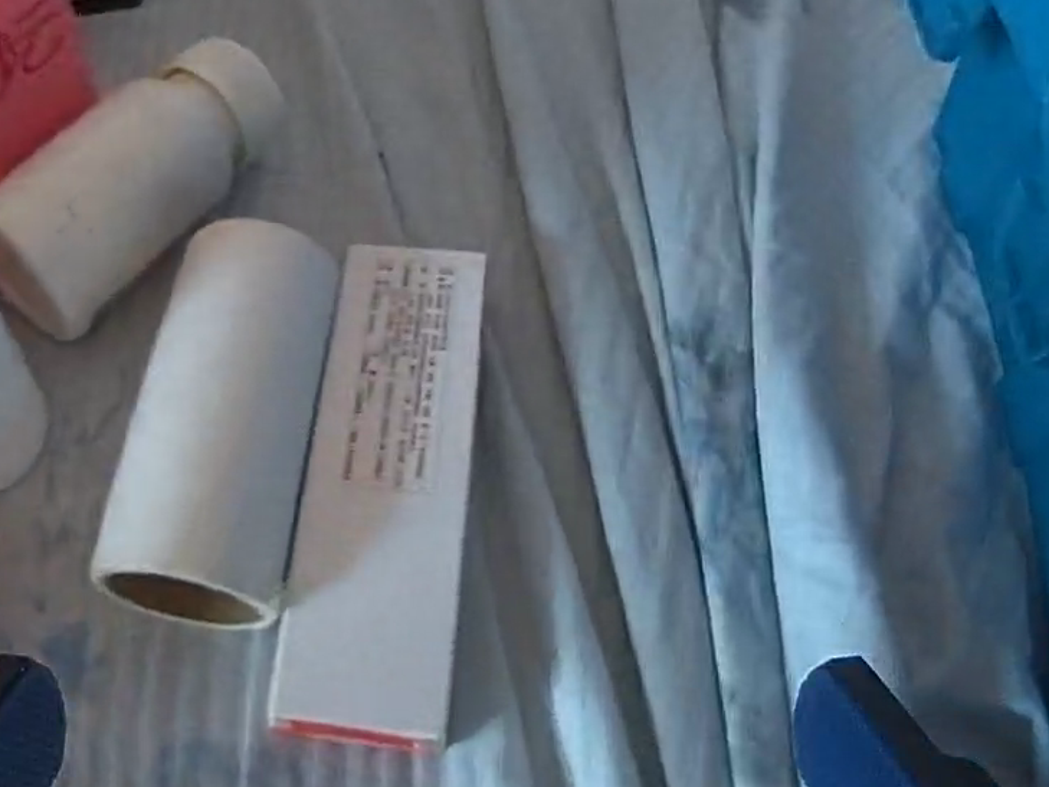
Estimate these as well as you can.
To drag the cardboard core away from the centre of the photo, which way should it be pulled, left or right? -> left
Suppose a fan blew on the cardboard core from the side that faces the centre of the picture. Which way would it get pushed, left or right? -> left
